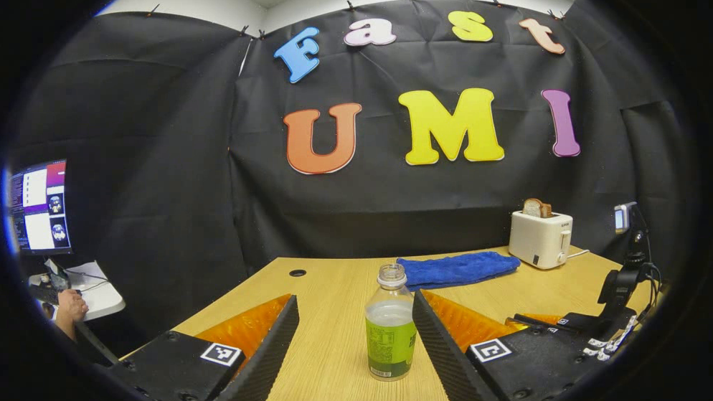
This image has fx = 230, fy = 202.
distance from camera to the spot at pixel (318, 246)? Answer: The depth is 737 mm.
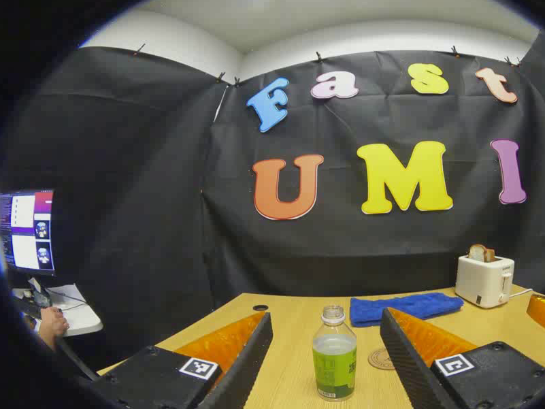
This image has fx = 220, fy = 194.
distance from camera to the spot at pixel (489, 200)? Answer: The depth is 468 mm.
